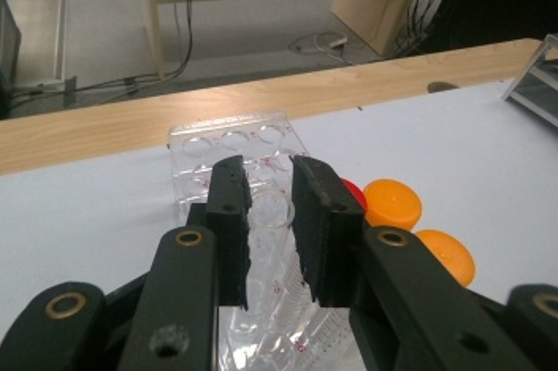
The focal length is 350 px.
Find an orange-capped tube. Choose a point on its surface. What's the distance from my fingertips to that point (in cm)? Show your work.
Where the fingertips would meet: at (263, 186), depth ≈ 11.2 cm
Orange-capped tube: at (392, 200), depth ≈ 12.0 cm
Forward = object depth − fingertip depth = 12.0 − 11.2 = 0.8 cm
Right of the fingertips ≈ 4.6 cm
Down from the fingertips ≈ 0.5 cm
Total distance = √(forward² + right² + down²) = √(0.8² + 4.6² + 0.5²) = 4.7 cm
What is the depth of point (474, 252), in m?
0.25
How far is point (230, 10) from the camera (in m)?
2.07
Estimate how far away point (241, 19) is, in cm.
198.8
